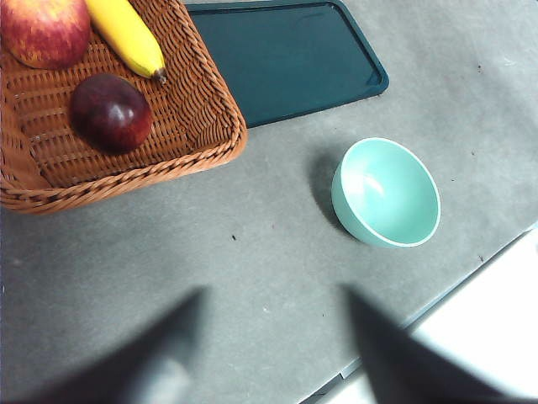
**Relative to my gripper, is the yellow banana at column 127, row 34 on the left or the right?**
left

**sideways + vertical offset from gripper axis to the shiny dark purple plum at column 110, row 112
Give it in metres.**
left 0.126; up 0.033

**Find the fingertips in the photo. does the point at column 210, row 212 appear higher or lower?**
higher

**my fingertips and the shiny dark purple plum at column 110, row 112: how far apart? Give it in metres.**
0.231

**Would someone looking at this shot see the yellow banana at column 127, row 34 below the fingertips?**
no

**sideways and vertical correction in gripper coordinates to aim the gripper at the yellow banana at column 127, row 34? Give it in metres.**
left 0.133; up 0.091

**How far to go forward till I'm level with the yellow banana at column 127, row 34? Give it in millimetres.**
266

